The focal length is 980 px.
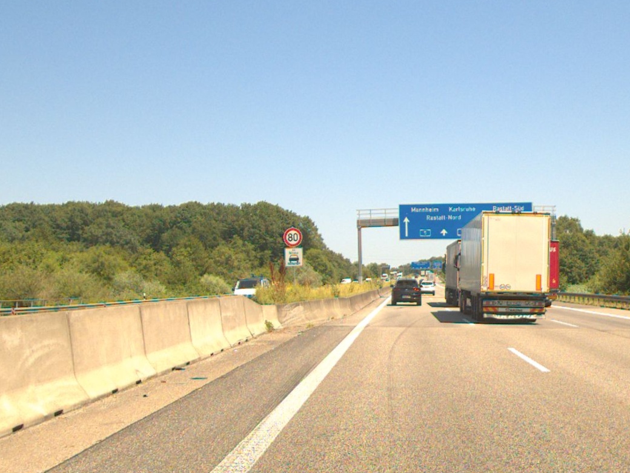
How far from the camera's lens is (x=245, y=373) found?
16.7 m

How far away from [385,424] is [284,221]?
29733mm

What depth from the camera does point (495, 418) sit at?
11.0 m

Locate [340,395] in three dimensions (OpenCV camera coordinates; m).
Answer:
(0.35, 2.07, 13.33)

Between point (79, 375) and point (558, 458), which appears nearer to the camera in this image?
point (558, 458)

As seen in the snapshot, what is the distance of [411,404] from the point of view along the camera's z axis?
12336mm

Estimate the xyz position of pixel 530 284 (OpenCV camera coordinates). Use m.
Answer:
(7.73, 1.64, 34.64)

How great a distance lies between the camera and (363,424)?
10.6 meters

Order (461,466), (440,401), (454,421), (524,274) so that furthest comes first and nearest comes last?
(524,274)
(440,401)
(454,421)
(461,466)

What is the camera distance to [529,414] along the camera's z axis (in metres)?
11.2

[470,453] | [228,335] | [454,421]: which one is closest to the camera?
[470,453]

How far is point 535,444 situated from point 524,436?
495 mm

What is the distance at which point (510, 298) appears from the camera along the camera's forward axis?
3820 cm

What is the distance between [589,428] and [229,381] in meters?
6.79

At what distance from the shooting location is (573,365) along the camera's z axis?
17.9 meters

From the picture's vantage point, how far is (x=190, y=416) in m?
11.4

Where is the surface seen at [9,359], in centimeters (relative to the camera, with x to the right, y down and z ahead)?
(-327, 127, 1094)

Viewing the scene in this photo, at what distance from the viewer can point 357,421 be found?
1091cm

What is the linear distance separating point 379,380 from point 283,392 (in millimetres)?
2232

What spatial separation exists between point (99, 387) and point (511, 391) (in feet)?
18.7

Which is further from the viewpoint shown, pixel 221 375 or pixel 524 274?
pixel 524 274

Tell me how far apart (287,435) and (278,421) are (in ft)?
2.99

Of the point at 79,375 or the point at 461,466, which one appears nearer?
the point at 461,466
